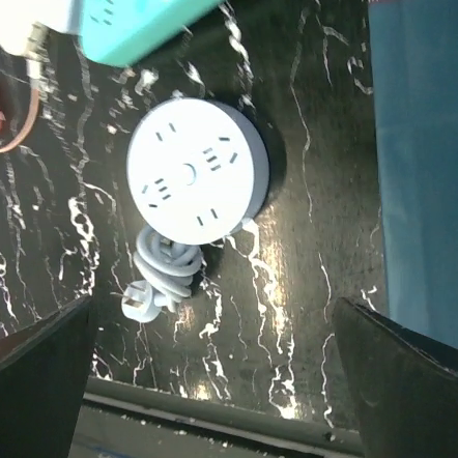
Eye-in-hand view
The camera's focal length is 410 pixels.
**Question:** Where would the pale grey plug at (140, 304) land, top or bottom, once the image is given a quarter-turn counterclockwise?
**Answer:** Bottom

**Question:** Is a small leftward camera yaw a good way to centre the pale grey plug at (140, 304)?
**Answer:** Yes

